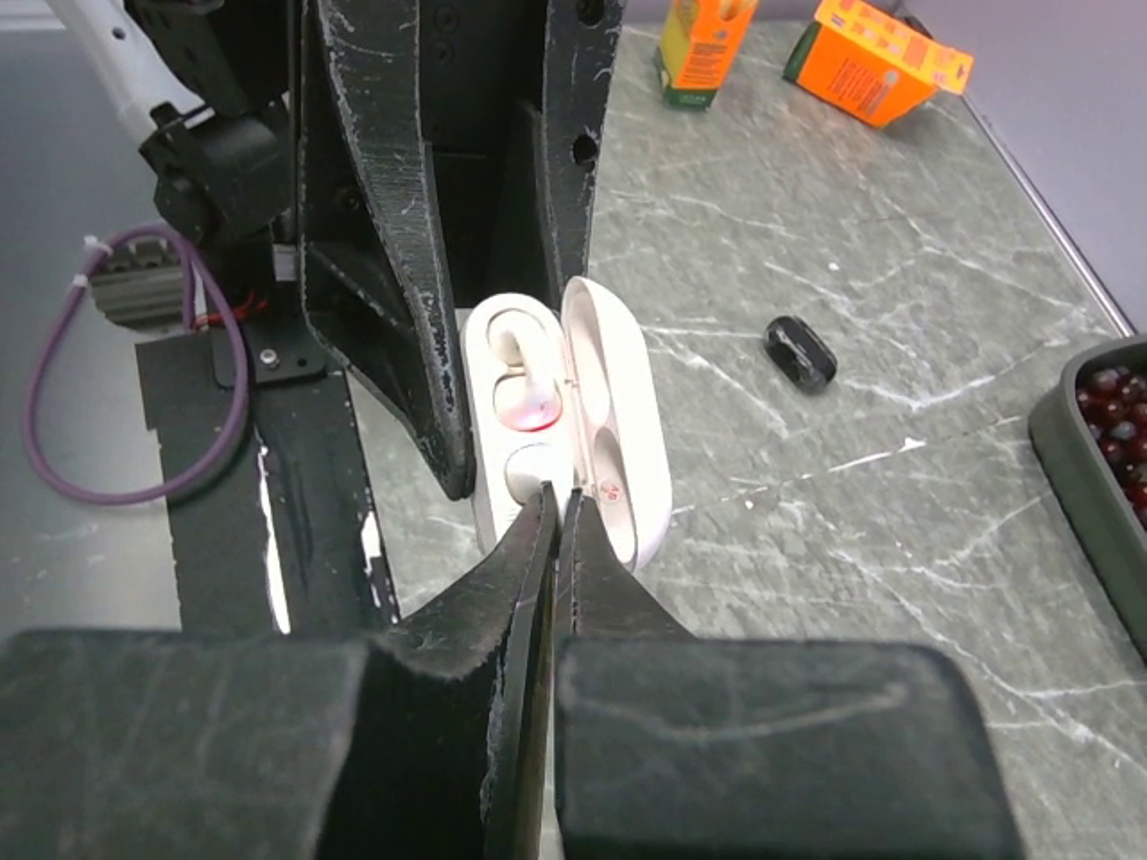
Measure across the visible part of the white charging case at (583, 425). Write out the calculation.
Physical span: about 3.9 cm
Edge pixels: (475, 433), (658, 420)
Span in pixels = sqrt((658 - 475)^2 + (433 - 420)^2) = 183 px
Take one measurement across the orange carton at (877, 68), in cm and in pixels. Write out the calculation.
Physical span: about 13.7 cm
Edge pixels: (806, 33), (931, 95)
Span in pixels = sqrt((931 - 806)^2 + (95 - 33)^2) = 140 px
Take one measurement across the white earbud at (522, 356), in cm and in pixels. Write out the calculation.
Physical span: about 2.8 cm
Edge pixels: (518, 311), (530, 431)
Span in pixels = sqrt((530 - 518)^2 + (431 - 311)^2) = 121 px
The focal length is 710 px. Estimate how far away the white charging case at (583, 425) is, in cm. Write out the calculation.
Depth = focal length * physical span / span in pixels = 710 * 3.9 / 183 = 15.1 cm
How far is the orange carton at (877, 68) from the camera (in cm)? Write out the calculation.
Depth = focal length * physical span / span in pixels = 710 * 13.7 / 140 = 69.5 cm
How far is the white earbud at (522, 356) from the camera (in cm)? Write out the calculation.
Depth = focal length * physical span / span in pixels = 710 * 2.8 / 121 = 16.4 cm
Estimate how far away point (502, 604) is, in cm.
8.9
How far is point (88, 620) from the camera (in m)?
0.393
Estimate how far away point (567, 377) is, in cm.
15.9
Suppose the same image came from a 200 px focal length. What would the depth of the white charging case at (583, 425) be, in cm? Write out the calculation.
Depth = focal length * physical span / span in pixels = 200 * 3.9 / 183 = 4.3 cm
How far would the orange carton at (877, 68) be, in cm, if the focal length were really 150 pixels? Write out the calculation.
Depth = focal length * physical span / span in pixels = 150 * 13.7 / 140 = 14.7 cm
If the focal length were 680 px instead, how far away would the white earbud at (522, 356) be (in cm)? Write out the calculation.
Depth = focal length * physical span / span in pixels = 680 * 2.8 / 121 = 15.7 cm
